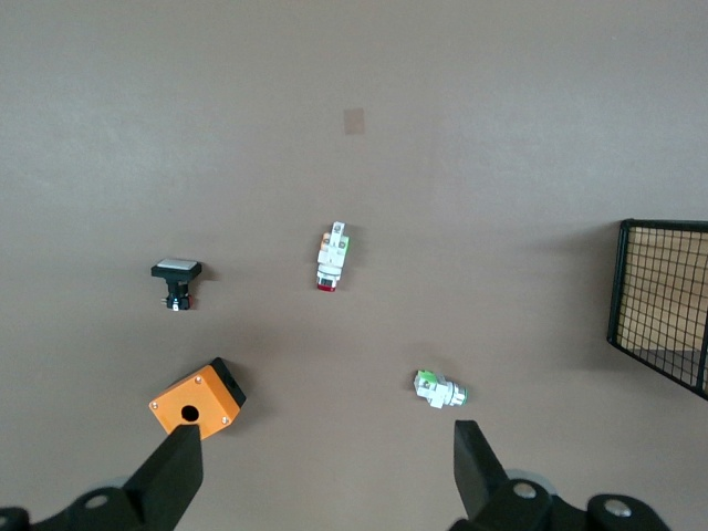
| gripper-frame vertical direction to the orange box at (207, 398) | down |
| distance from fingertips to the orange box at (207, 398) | 389 millimeters |
